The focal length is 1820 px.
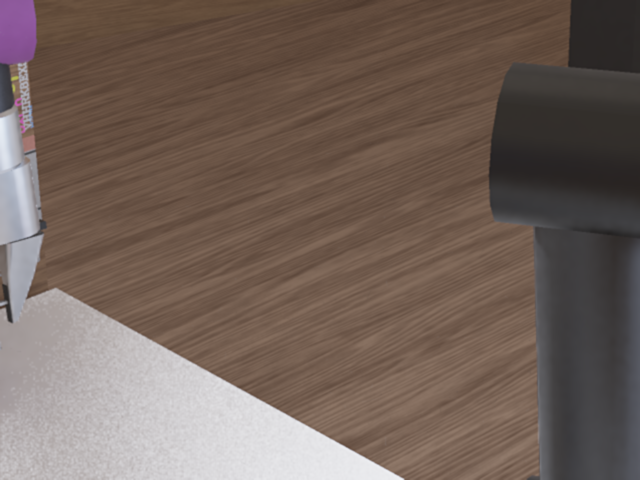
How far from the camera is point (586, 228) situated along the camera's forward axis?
3.328 feet

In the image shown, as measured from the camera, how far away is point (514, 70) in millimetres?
1019

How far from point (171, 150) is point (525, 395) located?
127.2 cm

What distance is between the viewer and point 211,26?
476.8 centimetres

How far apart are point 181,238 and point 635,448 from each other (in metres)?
2.509

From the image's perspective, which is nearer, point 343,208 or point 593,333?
point 593,333

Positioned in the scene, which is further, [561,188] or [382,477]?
[382,477]

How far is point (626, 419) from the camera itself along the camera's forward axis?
3.663 feet

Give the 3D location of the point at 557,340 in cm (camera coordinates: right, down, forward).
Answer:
(14.1, 6.0, 108.5)

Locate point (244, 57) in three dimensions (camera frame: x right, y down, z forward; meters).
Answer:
(-0.188, -0.455, 4.548)

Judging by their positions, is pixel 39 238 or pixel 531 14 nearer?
pixel 39 238

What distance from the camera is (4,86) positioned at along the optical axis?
125.5 cm

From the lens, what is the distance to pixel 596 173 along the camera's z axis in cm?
98.4

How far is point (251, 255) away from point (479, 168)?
2.047 feet

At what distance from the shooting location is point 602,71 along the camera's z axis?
3.331ft

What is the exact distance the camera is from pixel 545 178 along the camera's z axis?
994mm

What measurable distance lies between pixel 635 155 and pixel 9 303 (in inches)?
20.86

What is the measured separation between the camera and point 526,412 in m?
2.978

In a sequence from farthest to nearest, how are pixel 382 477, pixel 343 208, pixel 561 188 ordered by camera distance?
pixel 343 208
pixel 382 477
pixel 561 188

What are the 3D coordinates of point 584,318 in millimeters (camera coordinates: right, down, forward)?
(154, 46, 1062)

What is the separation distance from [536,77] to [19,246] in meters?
0.456

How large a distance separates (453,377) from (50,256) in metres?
0.897

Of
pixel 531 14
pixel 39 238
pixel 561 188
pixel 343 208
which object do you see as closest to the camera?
pixel 561 188
